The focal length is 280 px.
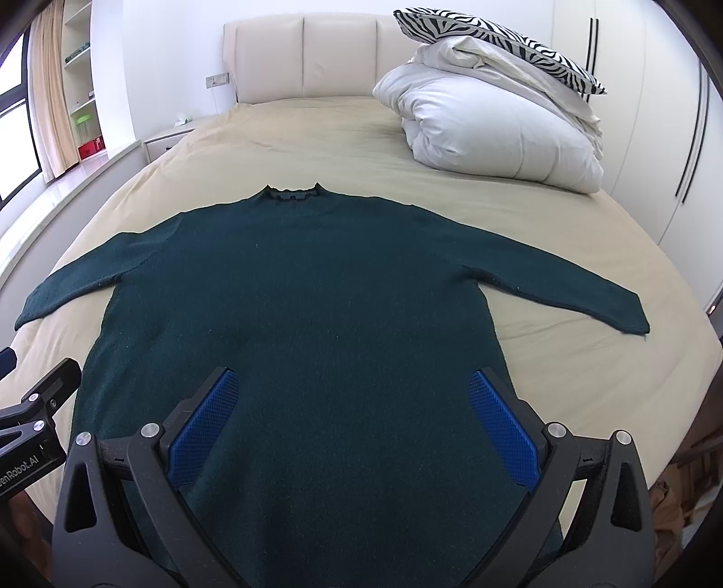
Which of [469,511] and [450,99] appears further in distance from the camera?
[450,99]

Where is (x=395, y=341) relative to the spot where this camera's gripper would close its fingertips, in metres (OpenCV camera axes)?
(0.036, 0.010, 0.120)

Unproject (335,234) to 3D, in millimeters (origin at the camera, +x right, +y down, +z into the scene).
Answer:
(-24, -71, 360)

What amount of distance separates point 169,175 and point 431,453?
75.4 centimetres

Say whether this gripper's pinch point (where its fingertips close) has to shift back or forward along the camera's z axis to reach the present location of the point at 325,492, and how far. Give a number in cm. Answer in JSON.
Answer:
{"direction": "forward", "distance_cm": 2.7}

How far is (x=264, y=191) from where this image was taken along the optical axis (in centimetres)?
43.5

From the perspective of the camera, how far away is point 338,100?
4.121 feet

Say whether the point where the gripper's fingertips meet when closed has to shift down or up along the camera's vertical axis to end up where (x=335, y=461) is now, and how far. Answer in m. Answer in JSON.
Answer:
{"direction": "down", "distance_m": 0.086}

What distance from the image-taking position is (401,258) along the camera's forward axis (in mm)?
332

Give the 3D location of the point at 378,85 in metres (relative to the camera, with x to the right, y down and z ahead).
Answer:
(0.073, -0.631, 0.698)

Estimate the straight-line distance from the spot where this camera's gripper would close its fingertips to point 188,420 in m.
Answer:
0.080

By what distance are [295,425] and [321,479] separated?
0.047 m

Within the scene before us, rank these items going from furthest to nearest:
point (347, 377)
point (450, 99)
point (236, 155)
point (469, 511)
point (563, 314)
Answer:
point (236, 155), point (450, 99), point (563, 314), point (347, 377), point (469, 511)

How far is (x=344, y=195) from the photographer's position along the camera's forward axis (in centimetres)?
43.1

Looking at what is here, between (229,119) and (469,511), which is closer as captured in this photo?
(469,511)

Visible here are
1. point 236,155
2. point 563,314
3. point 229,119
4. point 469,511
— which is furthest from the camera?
point 229,119

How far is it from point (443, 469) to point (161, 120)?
2.252 m

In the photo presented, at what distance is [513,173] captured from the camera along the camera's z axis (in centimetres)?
53.8

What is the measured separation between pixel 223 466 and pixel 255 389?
0.231 ft

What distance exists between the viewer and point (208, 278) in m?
0.294

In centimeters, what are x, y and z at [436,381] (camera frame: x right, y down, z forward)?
(6.9, 7.8, 22.2)

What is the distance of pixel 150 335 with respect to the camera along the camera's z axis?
9.10 inches

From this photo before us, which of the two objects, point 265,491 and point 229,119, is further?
point 229,119

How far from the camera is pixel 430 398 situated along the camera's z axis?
0.212 m

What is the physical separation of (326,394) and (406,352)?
80mm

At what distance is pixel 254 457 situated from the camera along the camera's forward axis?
0.555 ft

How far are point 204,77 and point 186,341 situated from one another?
6.543ft
